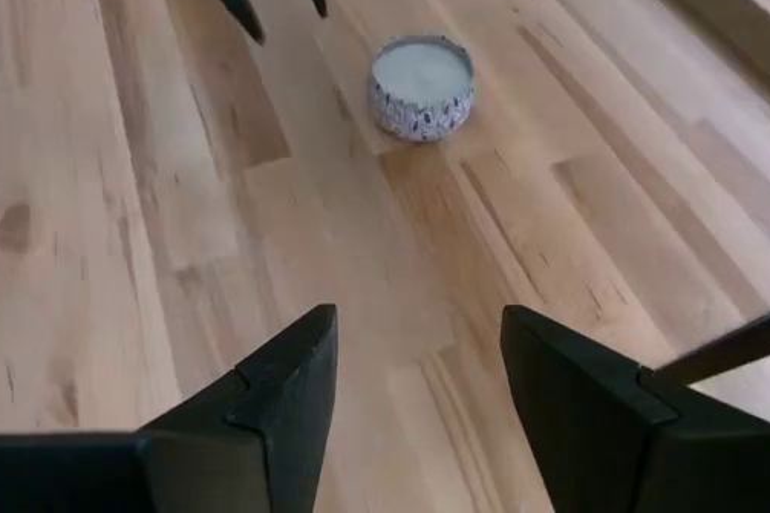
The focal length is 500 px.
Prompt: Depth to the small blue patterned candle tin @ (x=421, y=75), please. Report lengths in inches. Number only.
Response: 11.2

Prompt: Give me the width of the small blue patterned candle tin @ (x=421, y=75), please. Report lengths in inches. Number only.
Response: 2.3

